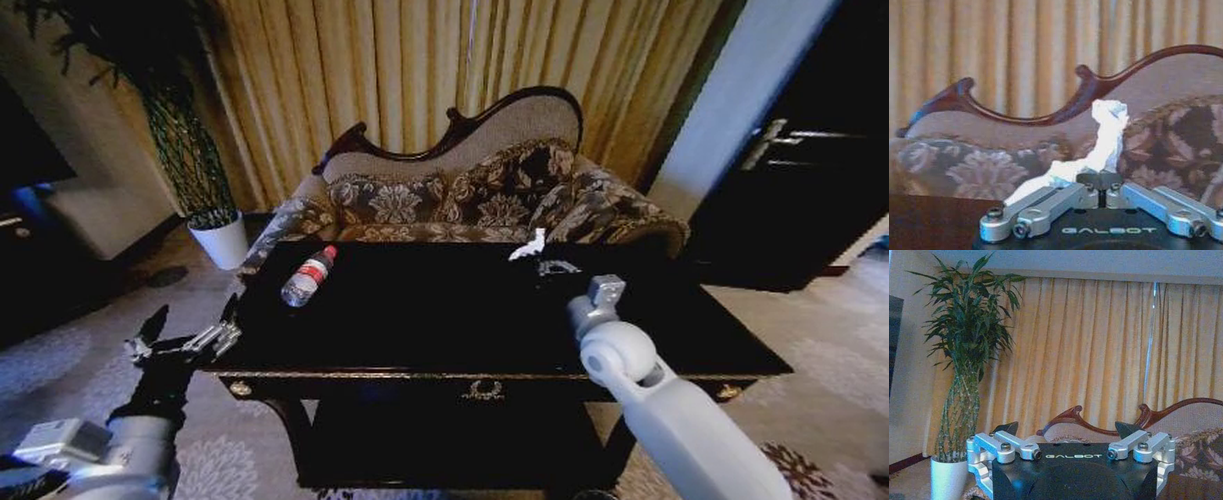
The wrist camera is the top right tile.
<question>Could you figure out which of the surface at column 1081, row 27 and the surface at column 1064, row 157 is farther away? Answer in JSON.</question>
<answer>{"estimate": "surface at column 1081, row 27"}</answer>
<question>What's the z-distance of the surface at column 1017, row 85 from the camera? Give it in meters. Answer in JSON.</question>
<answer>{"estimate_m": 2.18}</answer>
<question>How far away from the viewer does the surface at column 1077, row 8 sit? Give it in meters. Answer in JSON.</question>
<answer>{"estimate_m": 2.03}</answer>
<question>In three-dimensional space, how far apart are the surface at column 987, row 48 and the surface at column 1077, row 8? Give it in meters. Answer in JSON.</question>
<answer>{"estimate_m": 0.61}</answer>
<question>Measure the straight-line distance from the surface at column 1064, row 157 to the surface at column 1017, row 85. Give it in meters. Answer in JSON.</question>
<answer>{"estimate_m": 0.88}</answer>
